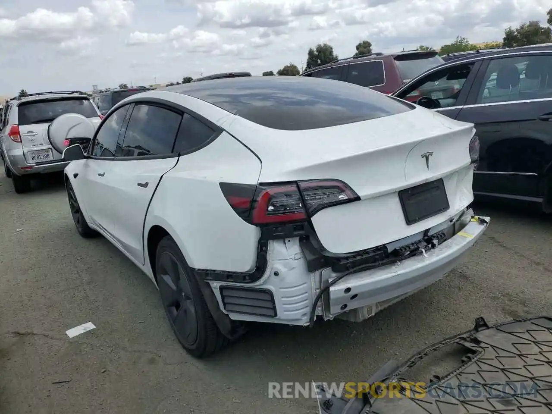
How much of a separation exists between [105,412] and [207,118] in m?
1.77

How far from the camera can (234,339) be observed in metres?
2.65

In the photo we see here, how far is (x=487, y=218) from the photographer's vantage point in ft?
10.2

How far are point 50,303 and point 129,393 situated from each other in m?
1.64

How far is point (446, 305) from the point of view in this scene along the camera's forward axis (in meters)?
3.30

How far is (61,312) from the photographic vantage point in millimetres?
3732

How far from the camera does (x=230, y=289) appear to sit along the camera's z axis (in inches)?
94.2

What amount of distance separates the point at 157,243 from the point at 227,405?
3.88 feet

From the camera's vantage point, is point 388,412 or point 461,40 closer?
point 388,412

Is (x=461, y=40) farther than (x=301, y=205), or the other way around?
(x=461, y=40)

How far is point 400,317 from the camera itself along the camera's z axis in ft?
10.6

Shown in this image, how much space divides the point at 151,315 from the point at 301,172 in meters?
2.03

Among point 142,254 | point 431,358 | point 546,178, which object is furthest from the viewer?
point 546,178

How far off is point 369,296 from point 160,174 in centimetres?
149

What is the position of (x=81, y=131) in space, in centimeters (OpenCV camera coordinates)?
(-295, -115, 695)

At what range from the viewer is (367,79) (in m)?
8.59

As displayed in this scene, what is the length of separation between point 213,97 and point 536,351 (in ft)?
7.85

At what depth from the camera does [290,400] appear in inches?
99.3

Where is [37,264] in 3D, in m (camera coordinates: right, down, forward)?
(-2.52, 0.60, 4.84)

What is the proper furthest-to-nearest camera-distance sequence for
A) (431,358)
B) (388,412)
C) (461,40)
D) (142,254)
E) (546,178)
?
(461,40)
(546,178)
(142,254)
(431,358)
(388,412)

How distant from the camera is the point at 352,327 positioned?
3135 millimetres

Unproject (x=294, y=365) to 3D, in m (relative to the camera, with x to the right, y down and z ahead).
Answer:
(0.11, 0.96, 2.79)

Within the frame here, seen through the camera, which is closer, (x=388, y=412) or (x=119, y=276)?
(x=388, y=412)
